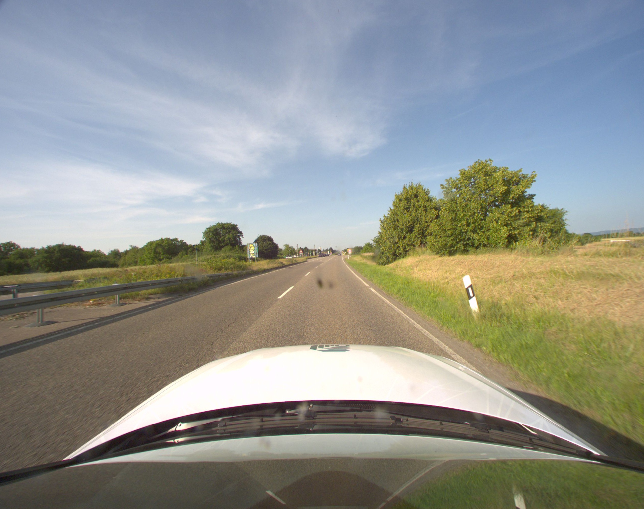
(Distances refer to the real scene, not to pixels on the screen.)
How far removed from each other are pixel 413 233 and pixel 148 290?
22.2 m

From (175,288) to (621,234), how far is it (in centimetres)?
1438

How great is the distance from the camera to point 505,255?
401 inches

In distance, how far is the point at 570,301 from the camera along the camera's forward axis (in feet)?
15.2

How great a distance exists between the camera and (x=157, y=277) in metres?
10.6

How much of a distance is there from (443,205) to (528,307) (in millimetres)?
9939

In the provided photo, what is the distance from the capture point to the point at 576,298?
460 centimetres

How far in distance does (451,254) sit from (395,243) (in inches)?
427

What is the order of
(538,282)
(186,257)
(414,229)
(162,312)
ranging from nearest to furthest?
1. (538,282)
2. (162,312)
3. (414,229)
4. (186,257)

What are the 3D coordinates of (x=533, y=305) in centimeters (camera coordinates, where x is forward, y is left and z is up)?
(506, -436, -108)

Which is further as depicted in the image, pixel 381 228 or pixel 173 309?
pixel 381 228

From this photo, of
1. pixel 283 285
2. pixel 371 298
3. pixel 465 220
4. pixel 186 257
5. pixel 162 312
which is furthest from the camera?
pixel 186 257

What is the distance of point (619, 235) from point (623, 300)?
391 cm

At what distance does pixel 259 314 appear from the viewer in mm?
6038

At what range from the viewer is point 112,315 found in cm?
627

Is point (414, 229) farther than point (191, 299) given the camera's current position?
Yes

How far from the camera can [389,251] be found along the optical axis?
25.9m

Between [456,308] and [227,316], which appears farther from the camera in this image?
[227,316]

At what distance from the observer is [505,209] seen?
12.5 m

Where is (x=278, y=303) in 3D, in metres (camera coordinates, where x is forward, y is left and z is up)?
(7.45, 1.48, -1.54)

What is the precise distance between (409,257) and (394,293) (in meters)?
14.9

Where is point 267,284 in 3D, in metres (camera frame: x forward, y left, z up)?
(12.17, 2.98, -1.56)

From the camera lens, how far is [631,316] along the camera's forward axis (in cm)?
352
